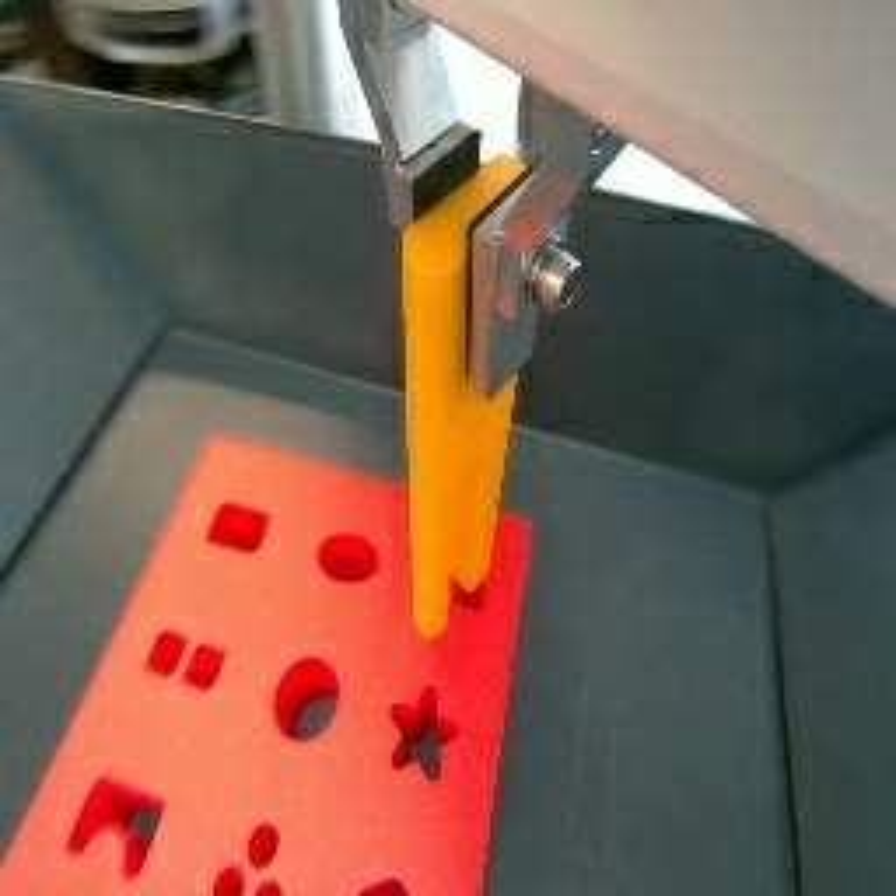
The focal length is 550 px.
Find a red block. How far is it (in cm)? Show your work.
Location: (267, 715)
Edges: (102, 664), (501, 720)
Span in the image = sqrt((501 - 102)^2 + (720 - 664)^2) = 403 px
True span ≈ 22.6 cm
Distance = focal length * true span / span in the image = 550 * 22.6 / 403 = 30.8 cm
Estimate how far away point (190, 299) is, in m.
0.486
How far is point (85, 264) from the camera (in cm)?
46.0
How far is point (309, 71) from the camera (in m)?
0.440
